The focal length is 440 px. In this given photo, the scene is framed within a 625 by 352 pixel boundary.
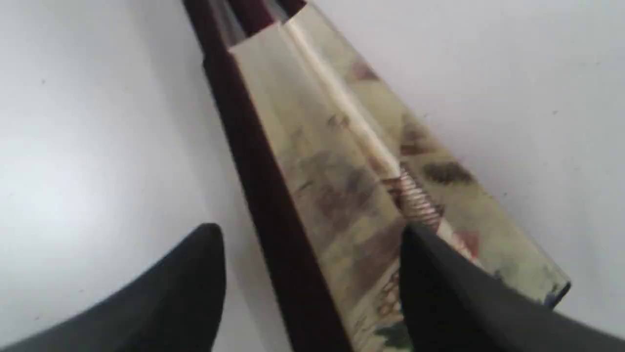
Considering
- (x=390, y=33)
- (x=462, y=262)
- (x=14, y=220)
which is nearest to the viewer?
(x=462, y=262)

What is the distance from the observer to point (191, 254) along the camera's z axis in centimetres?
9.6

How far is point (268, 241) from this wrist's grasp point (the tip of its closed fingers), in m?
0.064

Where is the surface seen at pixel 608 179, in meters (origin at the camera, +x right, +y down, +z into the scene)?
(0.177, 0.017, 0.261)

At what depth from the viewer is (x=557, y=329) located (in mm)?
67

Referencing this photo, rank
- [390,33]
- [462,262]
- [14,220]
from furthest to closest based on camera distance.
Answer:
[390,33] → [14,220] → [462,262]

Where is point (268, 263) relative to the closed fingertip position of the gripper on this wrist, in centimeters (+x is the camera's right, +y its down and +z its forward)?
(-1.8, 1.8, 6.5)

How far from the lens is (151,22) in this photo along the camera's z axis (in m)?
0.177

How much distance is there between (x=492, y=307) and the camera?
75 millimetres

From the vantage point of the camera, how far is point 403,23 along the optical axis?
0.713 feet

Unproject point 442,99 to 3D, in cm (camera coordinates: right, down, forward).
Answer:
(6.8, -2.6, 22.4)

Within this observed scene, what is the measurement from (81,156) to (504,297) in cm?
15.1

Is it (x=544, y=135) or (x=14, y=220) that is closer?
(x=14, y=220)

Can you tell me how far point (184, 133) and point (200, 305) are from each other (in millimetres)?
97

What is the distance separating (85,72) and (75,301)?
8.5 centimetres

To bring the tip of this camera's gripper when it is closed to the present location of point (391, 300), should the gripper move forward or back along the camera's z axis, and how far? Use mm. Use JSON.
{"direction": "forward", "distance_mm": 39}

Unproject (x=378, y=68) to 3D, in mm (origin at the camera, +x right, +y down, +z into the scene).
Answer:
(34, -39, 212)

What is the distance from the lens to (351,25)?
20.8 cm

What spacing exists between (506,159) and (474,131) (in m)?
0.025

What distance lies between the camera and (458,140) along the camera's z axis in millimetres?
226

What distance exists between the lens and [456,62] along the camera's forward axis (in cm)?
22.8

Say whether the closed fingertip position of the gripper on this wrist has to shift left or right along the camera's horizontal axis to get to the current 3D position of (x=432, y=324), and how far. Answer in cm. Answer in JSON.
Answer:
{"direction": "right", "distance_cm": 2.5}

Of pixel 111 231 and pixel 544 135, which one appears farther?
pixel 544 135

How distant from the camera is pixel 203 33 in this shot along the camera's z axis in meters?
0.178

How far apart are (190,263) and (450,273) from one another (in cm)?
5.3

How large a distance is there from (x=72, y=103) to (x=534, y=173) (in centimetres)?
22.8

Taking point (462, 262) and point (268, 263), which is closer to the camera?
point (462, 262)
